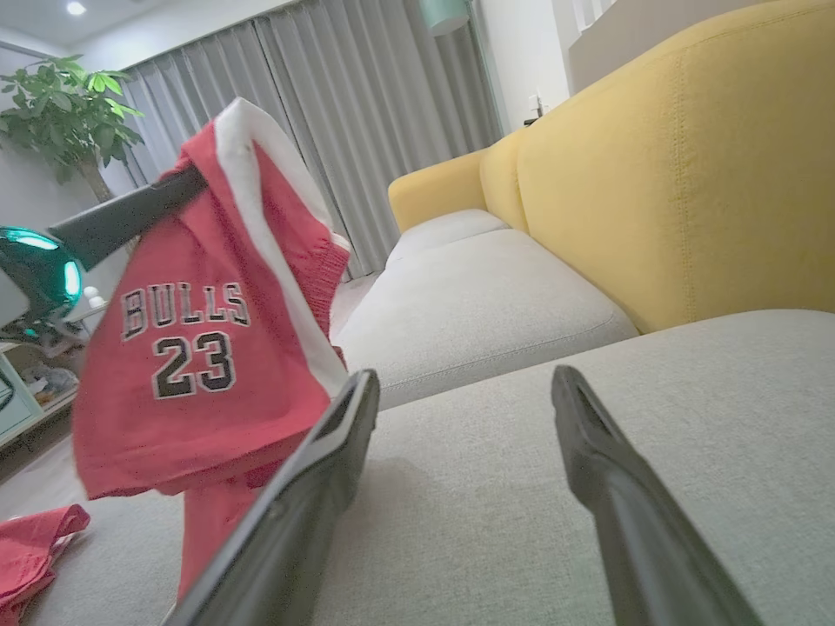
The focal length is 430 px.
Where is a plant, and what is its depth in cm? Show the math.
Location: (63, 123)
Endpoints: (5, 85), (128, 145)
Apparent size = sqrt((128 - 5)^2 + (145 - 85)^2) = 137 px
Actual size ≈ 75.7 cm
Distance = focal length * actual size / apparent size = 430 * 75.7 / 137 = 237.6 cm
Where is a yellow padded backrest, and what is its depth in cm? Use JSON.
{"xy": [704, 172], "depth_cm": 51.6}
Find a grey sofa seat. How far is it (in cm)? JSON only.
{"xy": [820, 429], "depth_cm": 26.8}
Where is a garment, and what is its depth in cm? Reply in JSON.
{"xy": [213, 376], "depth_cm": 21.6}
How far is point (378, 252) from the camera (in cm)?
364.9
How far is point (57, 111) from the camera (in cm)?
240.8
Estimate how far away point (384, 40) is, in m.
3.124
